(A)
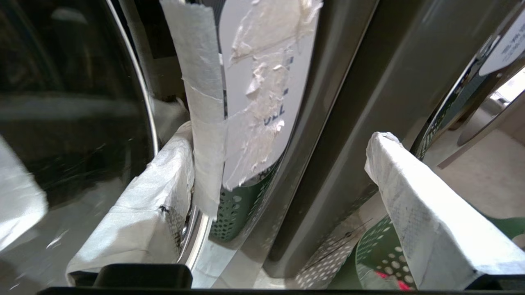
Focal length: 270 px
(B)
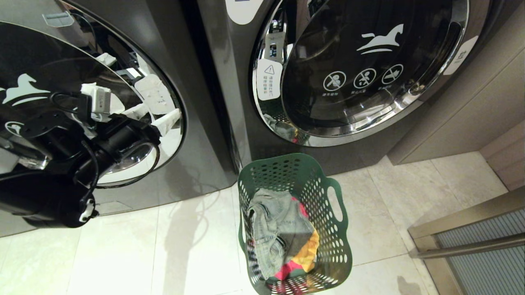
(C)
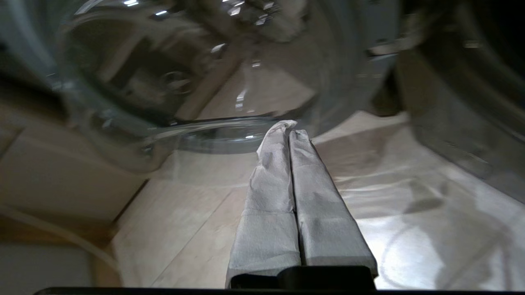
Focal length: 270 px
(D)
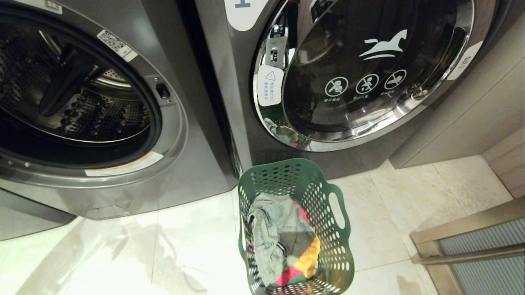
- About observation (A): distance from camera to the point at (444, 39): 21 cm.
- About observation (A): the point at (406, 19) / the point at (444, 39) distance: 5 cm.
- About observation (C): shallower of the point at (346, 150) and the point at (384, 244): The point at (384, 244).
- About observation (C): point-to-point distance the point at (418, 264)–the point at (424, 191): 18 cm.
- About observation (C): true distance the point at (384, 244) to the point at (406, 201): 13 cm.
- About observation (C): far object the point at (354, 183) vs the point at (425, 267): The point at (354, 183).
